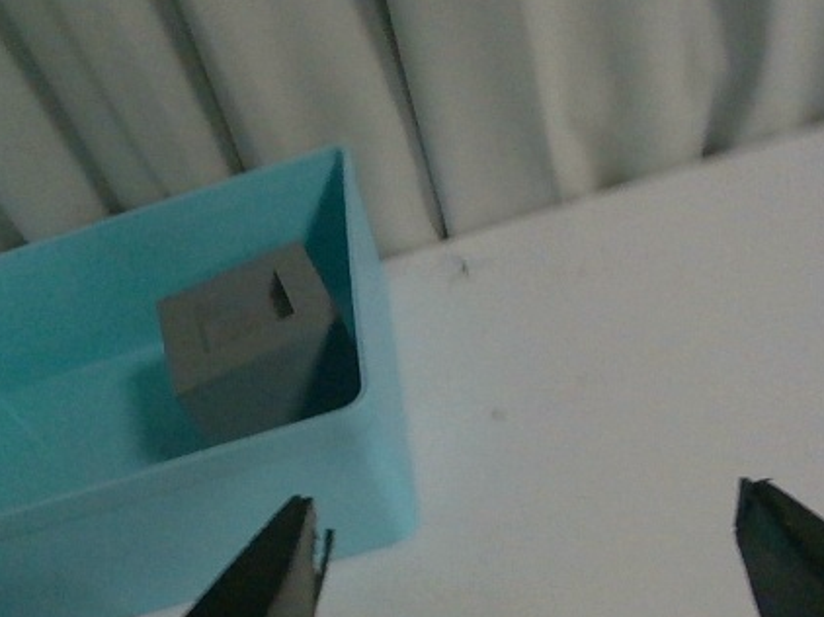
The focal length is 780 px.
How far off are the gripper fingertips from the gray cube at (258, 342)? Roughly is fine. 30 centimetres.
